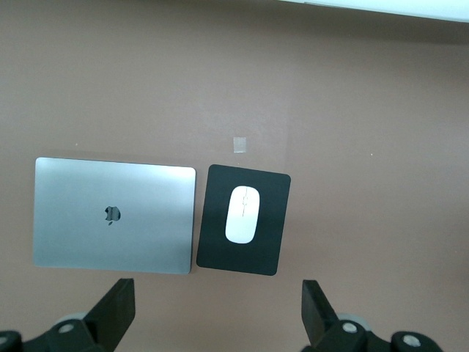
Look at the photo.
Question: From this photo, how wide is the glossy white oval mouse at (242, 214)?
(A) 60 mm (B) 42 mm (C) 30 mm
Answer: A

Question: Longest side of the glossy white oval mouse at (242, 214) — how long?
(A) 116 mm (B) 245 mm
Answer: A

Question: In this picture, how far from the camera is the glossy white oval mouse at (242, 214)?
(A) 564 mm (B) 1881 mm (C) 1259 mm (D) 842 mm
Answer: A

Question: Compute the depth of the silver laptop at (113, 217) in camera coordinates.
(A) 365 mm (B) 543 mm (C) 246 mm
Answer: B

